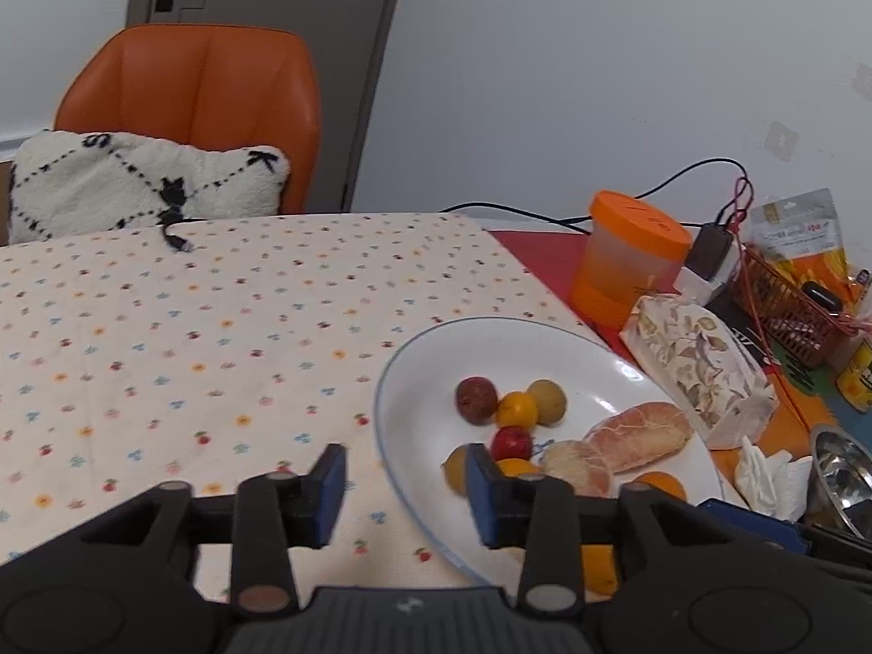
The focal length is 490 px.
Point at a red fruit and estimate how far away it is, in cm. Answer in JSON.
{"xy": [512, 441], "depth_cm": 23.8}
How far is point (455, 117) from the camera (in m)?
1.211
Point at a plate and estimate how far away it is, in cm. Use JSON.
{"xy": [418, 421], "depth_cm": 24.4}
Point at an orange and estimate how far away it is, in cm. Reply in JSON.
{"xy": [516, 409], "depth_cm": 25.6}
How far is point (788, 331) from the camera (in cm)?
50.2
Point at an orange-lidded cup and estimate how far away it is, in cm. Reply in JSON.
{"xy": [637, 249], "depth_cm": 36.4}
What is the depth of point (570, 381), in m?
0.299
